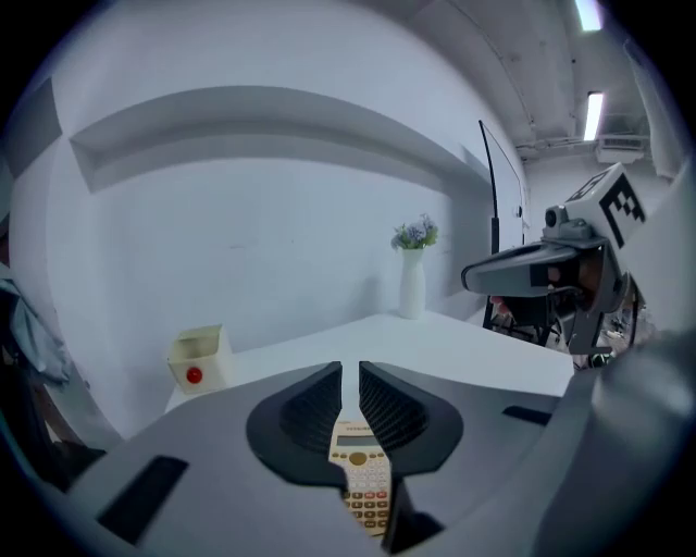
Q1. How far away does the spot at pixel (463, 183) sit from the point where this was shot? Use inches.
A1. 39.2 inches

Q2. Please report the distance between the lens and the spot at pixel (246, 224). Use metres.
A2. 0.441 metres

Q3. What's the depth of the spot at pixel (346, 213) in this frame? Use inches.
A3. 23.4 inches

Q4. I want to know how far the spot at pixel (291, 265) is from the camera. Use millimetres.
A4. 528 millimetres

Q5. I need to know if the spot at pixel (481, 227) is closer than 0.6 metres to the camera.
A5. Nope

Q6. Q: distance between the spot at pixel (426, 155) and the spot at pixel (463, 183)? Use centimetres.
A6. 57.1 centimetres

